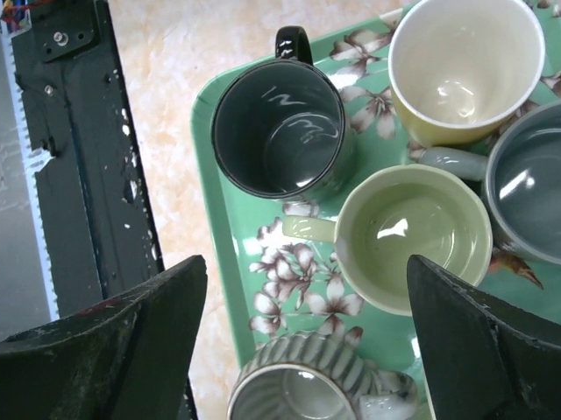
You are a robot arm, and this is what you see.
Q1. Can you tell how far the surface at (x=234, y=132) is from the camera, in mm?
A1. 274 mm

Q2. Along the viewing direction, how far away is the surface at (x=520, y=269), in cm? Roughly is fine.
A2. 27 cm

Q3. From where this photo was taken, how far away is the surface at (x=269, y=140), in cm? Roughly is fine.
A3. 32 cm

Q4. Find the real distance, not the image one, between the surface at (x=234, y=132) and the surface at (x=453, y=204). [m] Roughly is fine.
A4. 0.16 m

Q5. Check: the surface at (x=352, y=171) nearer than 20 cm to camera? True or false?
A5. false

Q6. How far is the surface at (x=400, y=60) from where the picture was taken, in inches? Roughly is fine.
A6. 9 in

